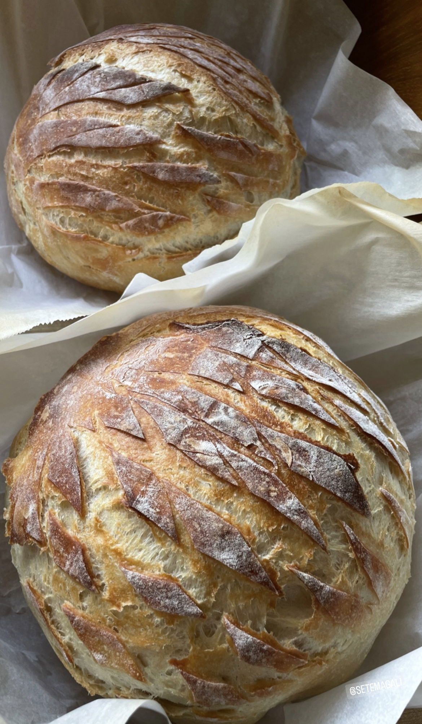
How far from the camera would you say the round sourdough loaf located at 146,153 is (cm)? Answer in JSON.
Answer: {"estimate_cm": 69.3}
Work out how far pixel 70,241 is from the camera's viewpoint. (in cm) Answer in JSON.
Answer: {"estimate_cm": 71.6}
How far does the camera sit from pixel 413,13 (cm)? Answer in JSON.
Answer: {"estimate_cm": 77.5}
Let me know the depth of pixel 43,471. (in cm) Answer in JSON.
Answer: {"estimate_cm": 61.8}
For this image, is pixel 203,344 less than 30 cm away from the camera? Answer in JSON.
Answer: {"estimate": false}
